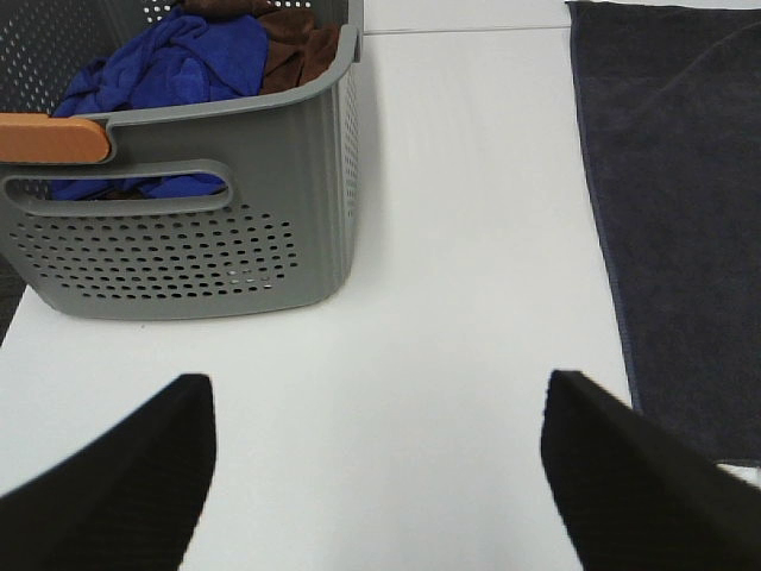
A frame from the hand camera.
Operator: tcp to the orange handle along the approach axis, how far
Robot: 18.5 centimeters.
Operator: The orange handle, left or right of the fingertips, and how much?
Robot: Left by 16.2 centimeters.
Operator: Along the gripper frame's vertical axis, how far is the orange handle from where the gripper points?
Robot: Up by 2.7 centimeters.
